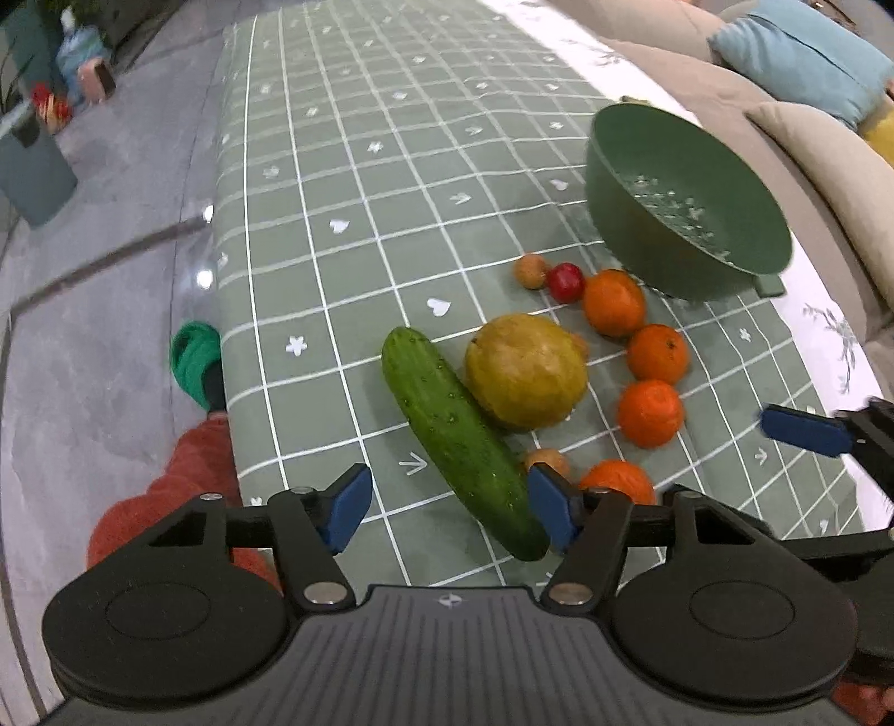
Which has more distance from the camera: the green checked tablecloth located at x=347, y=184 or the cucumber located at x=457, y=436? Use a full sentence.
In terms of distance to the camera, between the cucumber located at x=457, y=436 and the green checked tablecloth located at x=347, y=184 the larger belongs to the green checked tablecloth.
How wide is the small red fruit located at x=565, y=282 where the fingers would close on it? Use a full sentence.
The real-world width of the small red fruit located at x=565, y=282 is close to 2.8 cm.
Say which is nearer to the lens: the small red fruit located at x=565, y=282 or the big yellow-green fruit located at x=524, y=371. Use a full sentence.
Between the small red fruit located at x=565, y=282 and the big yellow-green fruit located at x=524, y=371, the one more in the foreground is the big yellow-green fruit.
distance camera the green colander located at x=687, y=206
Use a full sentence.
The green colander located at x=687, y=206 sits 34.6 cm from the camera.
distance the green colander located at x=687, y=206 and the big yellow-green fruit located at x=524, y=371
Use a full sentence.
Going straight from the green colander located at x=687, y=206 to the big yellow-green fruit located at x=524, y=371 covers 29.8 cm.
